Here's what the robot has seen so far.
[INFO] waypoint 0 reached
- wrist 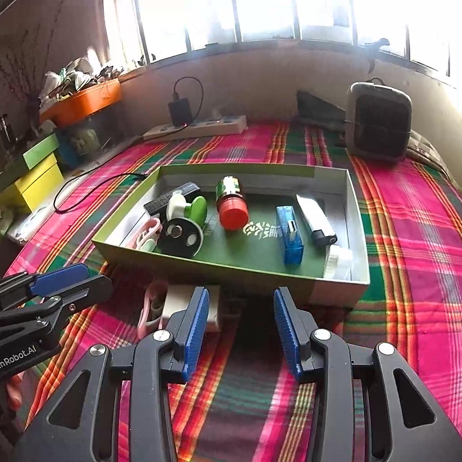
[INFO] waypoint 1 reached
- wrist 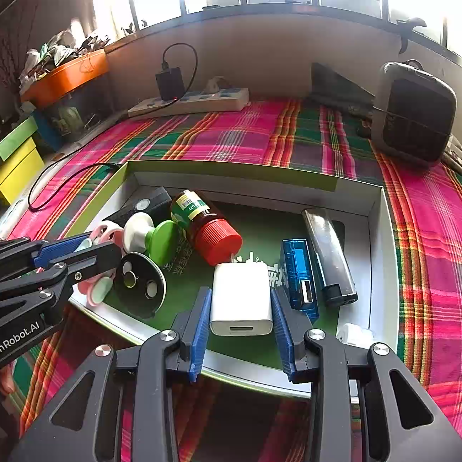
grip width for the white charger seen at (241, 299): 0.030 m
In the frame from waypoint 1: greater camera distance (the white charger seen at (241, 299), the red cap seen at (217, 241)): the red cap
